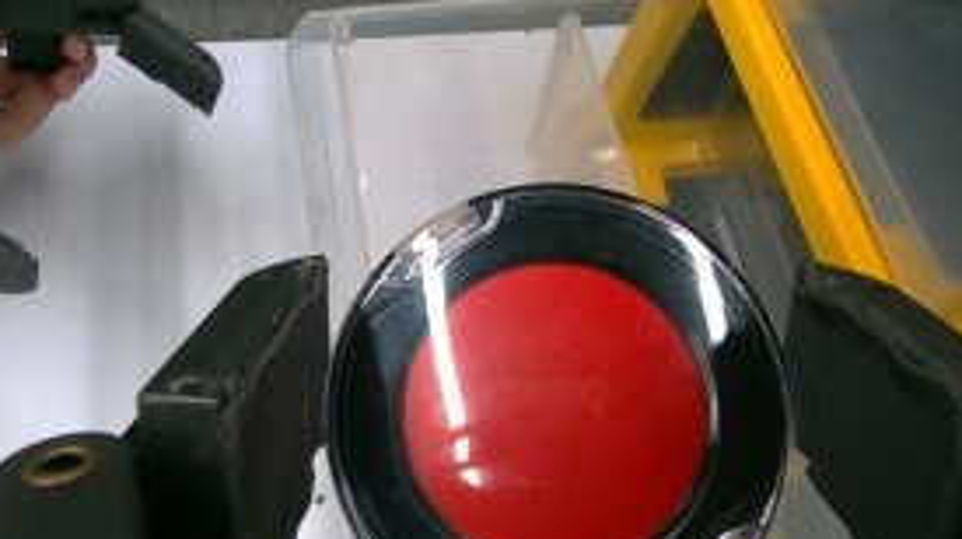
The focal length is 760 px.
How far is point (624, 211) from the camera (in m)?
0.089
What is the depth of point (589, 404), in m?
0.084
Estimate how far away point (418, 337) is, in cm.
8.6
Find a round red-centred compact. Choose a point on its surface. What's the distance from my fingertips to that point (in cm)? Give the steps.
Where the fingertips would meet: at (541, 296), depth ≈ 11.2 cm
Round red-centred compact: at (557, 418), depth ≈ 8.3 cm
Forward = object depth − fingertip depth = 8.3 − 11.2 = -2.9 cm
Right of the fingertips ≈ 0.0 cm
Down from the fingertips ≈ 1.2 cm
Straight-line distance = √(forward² + right² + down²) = √((-2.9)² + 0.0² + 1.2²) = 3.1 cm
